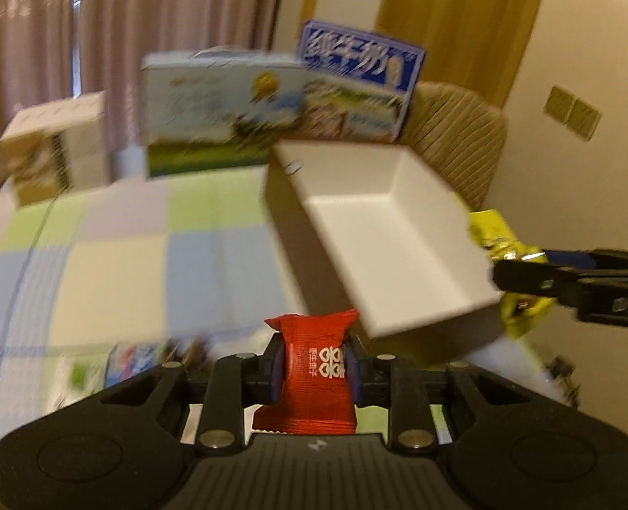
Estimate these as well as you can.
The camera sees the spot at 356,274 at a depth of 18.1 in.
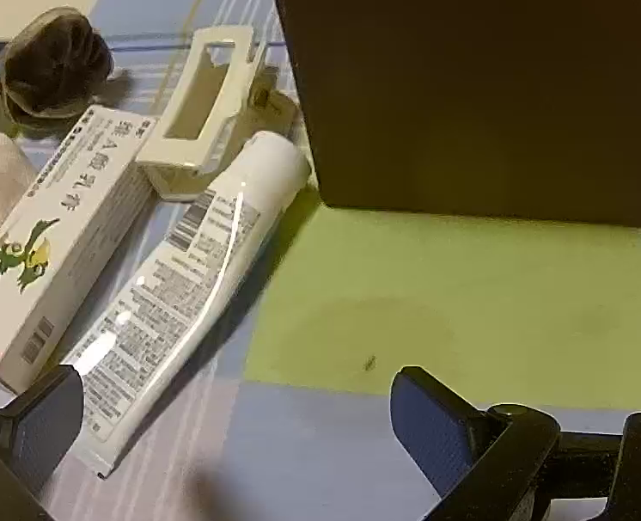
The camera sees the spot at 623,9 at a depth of 5.9 in.
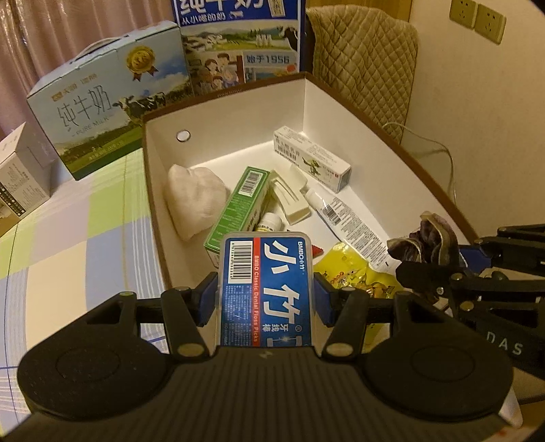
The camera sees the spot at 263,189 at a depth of 11.4 in.
